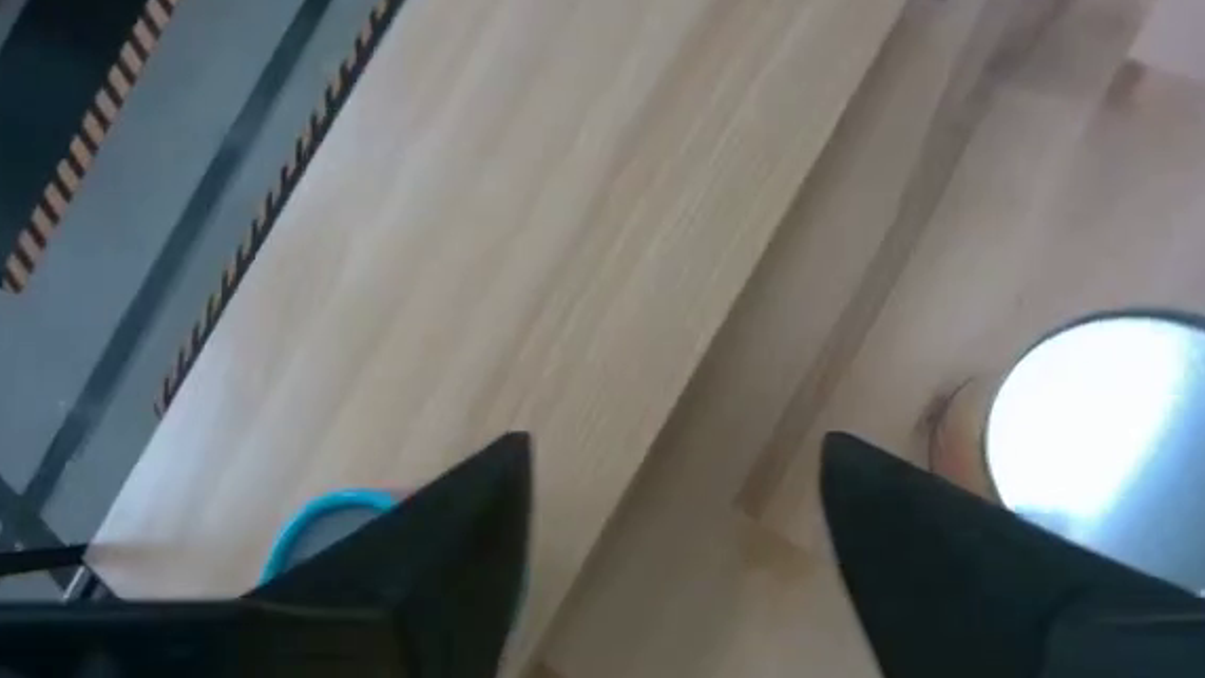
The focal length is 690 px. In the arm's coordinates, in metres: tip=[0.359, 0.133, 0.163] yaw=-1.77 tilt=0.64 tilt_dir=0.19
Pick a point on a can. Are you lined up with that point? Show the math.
Can: at (1127, 442)
Where the gripper would land, going straight down: (760, 487)
Offset right in the image ≈ 0.089 m
Offset up in the image ≈ 0.006 m
Image right, in the arm's axes = (cos(yaw), sin(yaw)) = (cos(-1.77), sin(-1.77)) = (-0.198, -0.980)
Image up, in the arm's axes = (-sin(yaw), cos(yaw)) = (0.980, -0.198)
Move = offset right × image right + offset up × image up = 0.089 × (-0.198, -0.980) + 0.006 × (0.980, -0.198) = (-0.012, -0.088) m
New position = tip + move = (0.359, 0.133) + (-0.012, -0.088) = (0.347, 0.045) m
Distance to move = √((-0.012)² + (-0.088)²) = 0.089 m
Lined up (within 0.02 m)? 0.089 ≥ 0.02, so no
